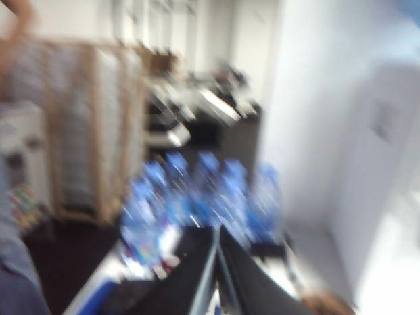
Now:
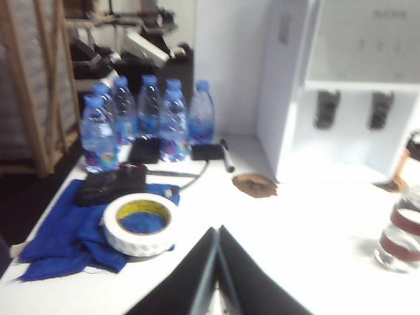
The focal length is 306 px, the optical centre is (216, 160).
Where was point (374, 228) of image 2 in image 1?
out of view
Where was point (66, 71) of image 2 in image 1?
[137, 124]
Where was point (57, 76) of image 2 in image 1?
[128, 130]
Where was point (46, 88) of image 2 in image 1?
[116, 141]
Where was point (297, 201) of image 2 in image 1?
out of view
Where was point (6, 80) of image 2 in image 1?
[81, 132]
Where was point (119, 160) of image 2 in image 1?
[163, 252]
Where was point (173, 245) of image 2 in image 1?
out of view
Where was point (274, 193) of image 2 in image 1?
out of view
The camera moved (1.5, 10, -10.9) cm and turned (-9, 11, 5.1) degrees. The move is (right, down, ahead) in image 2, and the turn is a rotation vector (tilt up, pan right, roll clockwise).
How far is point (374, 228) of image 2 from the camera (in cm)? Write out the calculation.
Same point in image 1: out of view, so can't triangulate
Estimated depth: about 55.4 cm
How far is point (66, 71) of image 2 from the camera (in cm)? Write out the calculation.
Same point in image 1: (137, 124)
Lens distortion: small
Without the rotation = (137, 124) rotated by (9, -11, -5.1) degrees = (61, 80)
Shift in y = 80 - 71 = 9 px, too small to triangulate
Estimated depth: about 227.8 cm
